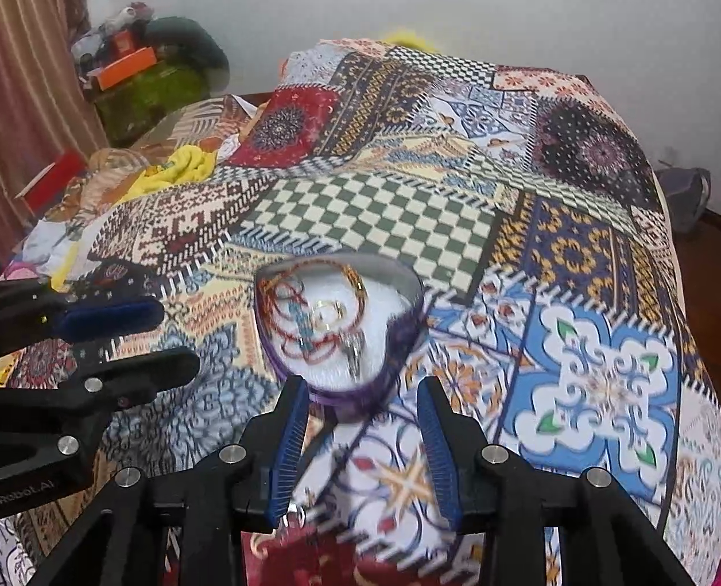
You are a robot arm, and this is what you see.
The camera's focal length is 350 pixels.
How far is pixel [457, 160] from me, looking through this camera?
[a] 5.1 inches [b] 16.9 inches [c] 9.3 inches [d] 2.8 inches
[b]
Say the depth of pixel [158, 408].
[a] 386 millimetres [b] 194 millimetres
[b]
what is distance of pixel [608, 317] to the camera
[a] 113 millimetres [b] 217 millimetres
[b]
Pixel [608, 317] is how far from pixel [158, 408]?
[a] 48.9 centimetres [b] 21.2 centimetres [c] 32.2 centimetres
[c]
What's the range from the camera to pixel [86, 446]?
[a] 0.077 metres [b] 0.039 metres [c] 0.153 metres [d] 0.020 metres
[a]
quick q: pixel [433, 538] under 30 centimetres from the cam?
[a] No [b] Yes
[b]
